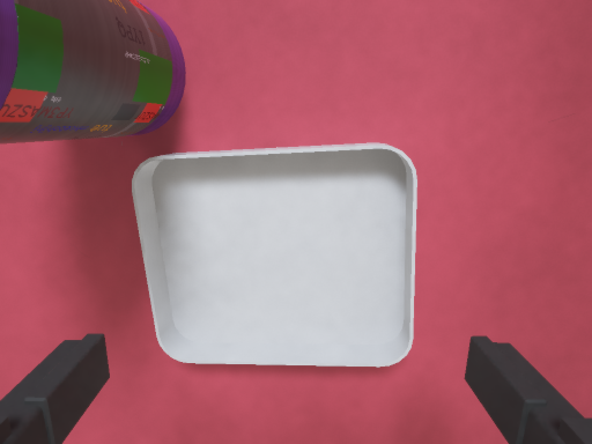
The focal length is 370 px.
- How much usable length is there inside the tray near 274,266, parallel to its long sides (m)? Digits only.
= 0.132
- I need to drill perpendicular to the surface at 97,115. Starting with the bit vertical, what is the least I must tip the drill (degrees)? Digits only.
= 90
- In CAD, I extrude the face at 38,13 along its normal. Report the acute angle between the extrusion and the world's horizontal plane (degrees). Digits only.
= 0
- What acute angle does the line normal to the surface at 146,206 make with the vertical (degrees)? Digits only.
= 90
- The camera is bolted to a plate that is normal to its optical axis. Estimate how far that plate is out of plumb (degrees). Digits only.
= 74
